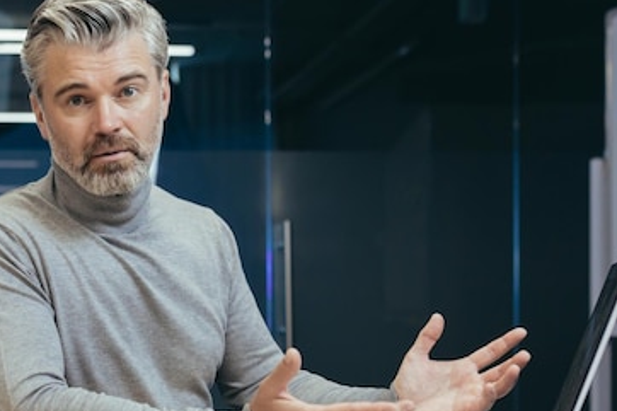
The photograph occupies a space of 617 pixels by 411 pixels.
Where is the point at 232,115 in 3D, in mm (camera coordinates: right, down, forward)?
(-270, -322, 4330)

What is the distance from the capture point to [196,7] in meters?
4.33

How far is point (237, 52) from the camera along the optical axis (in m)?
4.34

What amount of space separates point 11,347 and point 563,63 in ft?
11.0

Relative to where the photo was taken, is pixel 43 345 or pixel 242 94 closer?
pixel 43 345

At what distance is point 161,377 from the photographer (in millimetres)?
1752

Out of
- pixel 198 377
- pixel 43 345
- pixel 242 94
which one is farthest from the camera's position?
pixel 242 94

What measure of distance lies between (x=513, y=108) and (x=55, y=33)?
9.71ft

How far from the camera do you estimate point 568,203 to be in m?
4.48

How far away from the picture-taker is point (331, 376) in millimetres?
4319

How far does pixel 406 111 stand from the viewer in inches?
174

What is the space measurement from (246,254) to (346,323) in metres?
0.44

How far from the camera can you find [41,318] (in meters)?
1.54

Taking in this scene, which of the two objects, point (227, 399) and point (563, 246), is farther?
point (563, 246)

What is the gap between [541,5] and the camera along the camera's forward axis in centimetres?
450

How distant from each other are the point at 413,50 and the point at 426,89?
151mm

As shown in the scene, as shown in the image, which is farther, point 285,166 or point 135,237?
point 285,166

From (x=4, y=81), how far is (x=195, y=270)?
103 inches

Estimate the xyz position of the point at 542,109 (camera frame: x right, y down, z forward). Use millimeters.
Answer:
(867, -353, 4472)

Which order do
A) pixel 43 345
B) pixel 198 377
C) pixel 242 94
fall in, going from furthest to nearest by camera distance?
pixel 242 94, pixel 198 377, pixel 43 345

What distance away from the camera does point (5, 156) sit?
422 cm

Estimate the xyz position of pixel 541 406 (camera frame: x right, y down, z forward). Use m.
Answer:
(0.86, 0.74, 4.45)

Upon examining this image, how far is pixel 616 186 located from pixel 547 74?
31.9 inches
